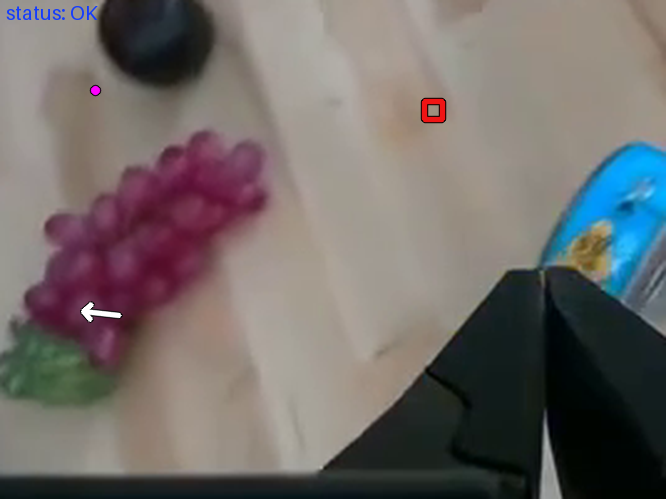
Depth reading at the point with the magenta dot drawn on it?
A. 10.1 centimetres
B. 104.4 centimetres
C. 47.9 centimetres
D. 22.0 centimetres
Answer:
C.
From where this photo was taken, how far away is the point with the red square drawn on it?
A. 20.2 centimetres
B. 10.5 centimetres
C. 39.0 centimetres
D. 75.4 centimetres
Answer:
C.
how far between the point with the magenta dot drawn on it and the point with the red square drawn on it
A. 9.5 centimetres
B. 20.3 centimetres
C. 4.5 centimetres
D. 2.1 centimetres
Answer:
B.
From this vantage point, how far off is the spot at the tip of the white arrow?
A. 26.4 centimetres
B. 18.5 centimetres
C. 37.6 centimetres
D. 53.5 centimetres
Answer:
C.
